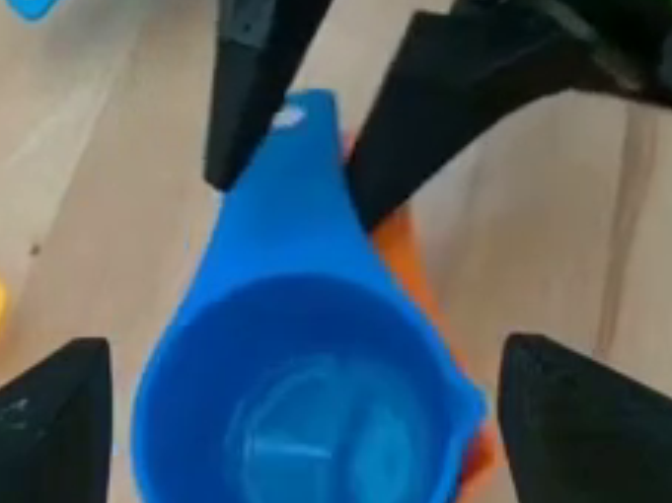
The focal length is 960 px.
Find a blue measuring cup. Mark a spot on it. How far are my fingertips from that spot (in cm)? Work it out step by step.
Where the fingertips would meet: at (309, 396), depth ~ 11.0 cm
Blue measuring cup: at (309, 406), depth ~ 25.6 cm
Ahead = object depth - fingertip depth = 25.6 - 11.0 = 14.6 cm
Right of the fingertips ~ 1.3 cm
Down from the fingertips ~ 2.8 cm
Total distance = sqrt(ahead**2 + right**2 + down**2) = sqrt(14.6**2 + 1.3**2 + 2.8**2) = 14.9 cm
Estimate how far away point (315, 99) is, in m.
0.274
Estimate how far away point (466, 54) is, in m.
0.242
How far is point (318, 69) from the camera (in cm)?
35.6
